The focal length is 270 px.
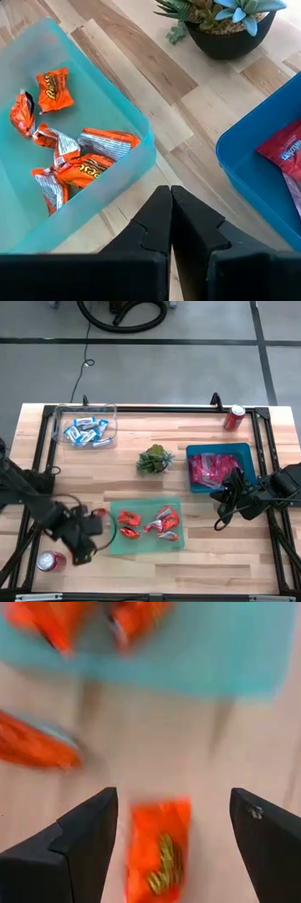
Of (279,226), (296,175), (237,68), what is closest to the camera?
(279,226)

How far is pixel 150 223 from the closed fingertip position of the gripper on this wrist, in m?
0.04

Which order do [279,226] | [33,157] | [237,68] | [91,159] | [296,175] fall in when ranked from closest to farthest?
[279,226] < [296,175] < [91,159] < [237,68] < [33,157]

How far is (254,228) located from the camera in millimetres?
251

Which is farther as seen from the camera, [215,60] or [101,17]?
[101,17]

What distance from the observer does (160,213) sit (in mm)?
78

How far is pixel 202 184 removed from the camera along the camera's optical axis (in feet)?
0.92

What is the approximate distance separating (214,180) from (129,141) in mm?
102

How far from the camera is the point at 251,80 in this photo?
0.32m

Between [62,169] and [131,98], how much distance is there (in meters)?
0.13

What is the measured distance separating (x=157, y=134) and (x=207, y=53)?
0.11 m

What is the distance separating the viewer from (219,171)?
0.28m

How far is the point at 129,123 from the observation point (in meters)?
0.33

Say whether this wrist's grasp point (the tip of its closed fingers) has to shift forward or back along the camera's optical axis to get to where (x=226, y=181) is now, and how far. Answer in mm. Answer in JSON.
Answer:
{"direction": "forward", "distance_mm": 167}

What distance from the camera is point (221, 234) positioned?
0.07 meters

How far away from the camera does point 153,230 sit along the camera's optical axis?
0.224ft

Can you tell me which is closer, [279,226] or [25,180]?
[279,226]

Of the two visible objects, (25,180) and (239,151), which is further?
(25,180)

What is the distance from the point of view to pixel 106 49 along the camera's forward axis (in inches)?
15.77

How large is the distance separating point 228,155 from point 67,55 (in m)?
0.29

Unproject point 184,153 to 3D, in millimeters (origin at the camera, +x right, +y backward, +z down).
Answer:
(37, -301, 3)

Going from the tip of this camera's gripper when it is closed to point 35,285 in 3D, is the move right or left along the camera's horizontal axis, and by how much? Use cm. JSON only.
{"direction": "left", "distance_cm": 2.4}

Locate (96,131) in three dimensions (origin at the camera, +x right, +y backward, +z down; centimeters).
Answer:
(-6.2, -30.9, -2.1)

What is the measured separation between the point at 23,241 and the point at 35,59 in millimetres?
269

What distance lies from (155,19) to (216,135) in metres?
0.21

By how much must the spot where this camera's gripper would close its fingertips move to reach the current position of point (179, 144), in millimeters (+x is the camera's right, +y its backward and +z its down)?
(23, -198, -26)

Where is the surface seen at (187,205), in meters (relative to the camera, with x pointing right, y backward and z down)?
(0.012, -0.085, 0.017)
